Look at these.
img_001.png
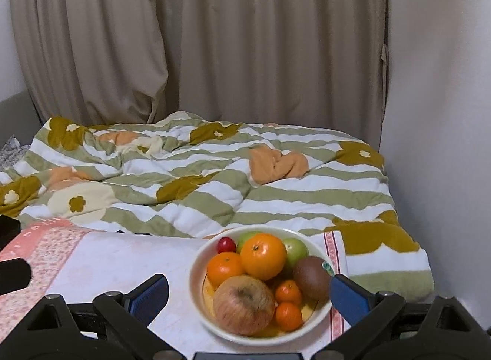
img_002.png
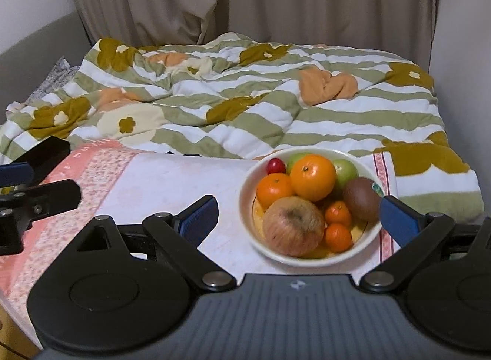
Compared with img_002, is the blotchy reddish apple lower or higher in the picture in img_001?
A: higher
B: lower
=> B
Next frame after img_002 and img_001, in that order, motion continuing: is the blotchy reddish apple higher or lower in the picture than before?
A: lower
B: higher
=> A
